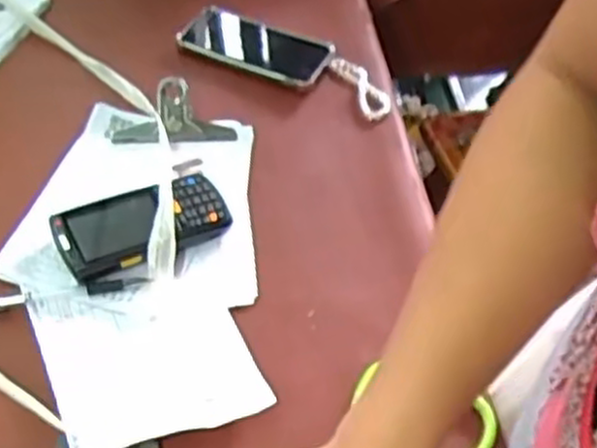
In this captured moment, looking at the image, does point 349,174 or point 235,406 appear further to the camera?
point 349,174

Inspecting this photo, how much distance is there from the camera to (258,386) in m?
0.575

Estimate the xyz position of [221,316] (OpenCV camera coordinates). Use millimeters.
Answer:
(-63, 75, 624)

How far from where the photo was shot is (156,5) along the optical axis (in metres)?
1.033

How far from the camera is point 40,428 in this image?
1.773 ft

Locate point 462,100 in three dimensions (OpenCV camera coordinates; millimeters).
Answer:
(422, -318, 2011)

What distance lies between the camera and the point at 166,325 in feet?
2.002

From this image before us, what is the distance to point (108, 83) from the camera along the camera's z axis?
80.9 centimetres

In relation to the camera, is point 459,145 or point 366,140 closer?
point 366,140

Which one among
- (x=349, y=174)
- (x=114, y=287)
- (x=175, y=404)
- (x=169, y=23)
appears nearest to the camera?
(x=175, y=404)

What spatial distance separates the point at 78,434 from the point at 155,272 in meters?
0.155

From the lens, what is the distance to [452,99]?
1979mm

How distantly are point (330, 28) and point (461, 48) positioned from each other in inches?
8.92

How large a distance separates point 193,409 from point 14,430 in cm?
12.9

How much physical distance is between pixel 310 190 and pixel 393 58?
0.497 meters

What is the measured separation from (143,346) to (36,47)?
42.3 centimetres

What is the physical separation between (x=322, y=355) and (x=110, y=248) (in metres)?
0.192

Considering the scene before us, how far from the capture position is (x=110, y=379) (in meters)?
0.565

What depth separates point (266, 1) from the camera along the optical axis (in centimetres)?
104.9

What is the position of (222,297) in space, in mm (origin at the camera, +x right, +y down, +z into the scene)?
(-63, 61, 635)

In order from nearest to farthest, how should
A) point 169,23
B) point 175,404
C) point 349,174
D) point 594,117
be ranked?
point 594,117 < point 175,404 < point 349,174 < point 169,23

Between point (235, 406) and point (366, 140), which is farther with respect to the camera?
point (366, 140)

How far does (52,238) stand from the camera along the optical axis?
0.635 m
